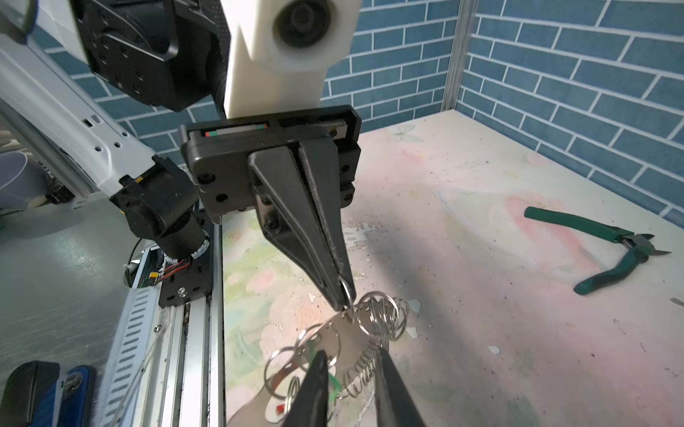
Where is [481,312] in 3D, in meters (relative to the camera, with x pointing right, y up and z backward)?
(0.176, -0.110, -0.317)

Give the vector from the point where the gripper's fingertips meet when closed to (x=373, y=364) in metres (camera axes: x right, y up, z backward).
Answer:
(0.014, -0.016, -0.026)

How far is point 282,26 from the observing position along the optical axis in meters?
0.08

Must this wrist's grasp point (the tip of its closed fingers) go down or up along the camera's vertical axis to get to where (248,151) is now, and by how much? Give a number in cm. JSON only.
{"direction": "up", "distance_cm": 8.3}

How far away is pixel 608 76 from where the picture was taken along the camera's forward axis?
17.43 inches

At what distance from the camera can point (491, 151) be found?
0.58m

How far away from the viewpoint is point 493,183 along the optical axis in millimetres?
497

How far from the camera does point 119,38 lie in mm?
155

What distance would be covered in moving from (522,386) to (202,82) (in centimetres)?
41.3

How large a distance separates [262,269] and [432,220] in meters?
0.30

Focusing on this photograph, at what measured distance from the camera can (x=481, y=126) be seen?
0.67 metres

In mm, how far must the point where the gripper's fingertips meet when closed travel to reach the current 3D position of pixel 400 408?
33

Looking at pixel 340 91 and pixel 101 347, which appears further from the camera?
pixel 340 91

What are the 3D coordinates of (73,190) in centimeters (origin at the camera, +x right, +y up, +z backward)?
(-62.7, 7.1, -55.0)

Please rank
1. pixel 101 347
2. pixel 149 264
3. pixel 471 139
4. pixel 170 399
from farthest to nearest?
pixel 471 139, pixel 149 264, pixel 101 347, pixel 170 399

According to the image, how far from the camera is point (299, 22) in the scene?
8.0 centimetres

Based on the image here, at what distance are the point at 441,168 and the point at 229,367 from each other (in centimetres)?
52.1

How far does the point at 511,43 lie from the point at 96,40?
2.512 ft

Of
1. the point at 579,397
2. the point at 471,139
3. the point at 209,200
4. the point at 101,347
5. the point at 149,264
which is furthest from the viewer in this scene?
the point at 471,139

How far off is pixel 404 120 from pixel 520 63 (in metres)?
0.32

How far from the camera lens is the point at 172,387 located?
28.2 centimetres

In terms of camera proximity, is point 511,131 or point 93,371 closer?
point 93,371

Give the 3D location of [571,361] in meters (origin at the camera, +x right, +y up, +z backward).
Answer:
(0.253, -0.146, -0.273)

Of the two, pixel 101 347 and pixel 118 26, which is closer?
pixel 118 26

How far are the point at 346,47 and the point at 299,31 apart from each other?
0.063 ft

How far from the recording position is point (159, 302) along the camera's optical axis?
13.81 inches

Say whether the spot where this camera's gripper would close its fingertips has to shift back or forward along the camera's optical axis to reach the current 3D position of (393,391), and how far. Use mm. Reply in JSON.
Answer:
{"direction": "back", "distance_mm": 24}
